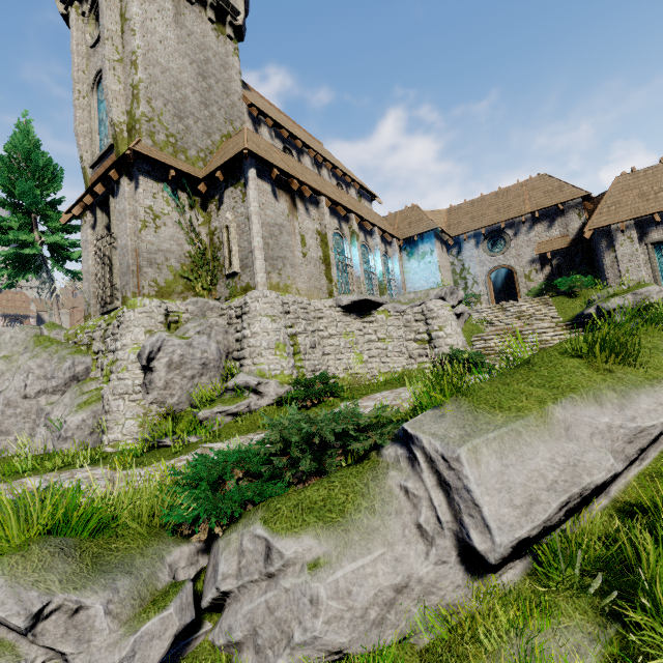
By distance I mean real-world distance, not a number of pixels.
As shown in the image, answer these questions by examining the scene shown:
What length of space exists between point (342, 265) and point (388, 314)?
4.56 metres

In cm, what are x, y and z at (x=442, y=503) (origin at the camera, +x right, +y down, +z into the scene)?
(133, 206, 396)

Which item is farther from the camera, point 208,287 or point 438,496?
point 208,287

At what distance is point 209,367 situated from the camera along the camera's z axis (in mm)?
11258

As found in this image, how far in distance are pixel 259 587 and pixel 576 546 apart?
3.88 m

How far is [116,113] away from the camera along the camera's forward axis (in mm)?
13898

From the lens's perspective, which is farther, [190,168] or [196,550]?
[190,168]

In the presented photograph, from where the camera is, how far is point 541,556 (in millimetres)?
4262

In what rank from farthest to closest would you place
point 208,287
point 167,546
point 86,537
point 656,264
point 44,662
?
point 656,264, point 208,287, point 167,546, point 86,537, point 44,662

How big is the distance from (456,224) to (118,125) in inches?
898

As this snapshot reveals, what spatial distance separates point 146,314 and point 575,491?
1253 centimetres

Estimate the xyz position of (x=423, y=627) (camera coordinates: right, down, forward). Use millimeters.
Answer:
(1073, 3462, 3881)

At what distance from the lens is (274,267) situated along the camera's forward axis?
1425 cm

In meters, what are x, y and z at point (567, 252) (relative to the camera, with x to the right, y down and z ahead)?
(15.80, -5.31, 22.22)

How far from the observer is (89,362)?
13.6 meters

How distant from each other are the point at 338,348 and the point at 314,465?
10205 millimetres

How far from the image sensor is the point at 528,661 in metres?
3.38

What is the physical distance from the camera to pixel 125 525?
3971 mm

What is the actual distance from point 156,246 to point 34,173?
1272 cm

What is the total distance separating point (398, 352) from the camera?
52.4 ft

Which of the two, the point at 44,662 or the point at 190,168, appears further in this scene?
the point at 190,168

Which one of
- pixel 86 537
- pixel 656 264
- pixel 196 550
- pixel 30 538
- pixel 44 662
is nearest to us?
pixel 44 662

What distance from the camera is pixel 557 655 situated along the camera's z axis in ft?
11.2
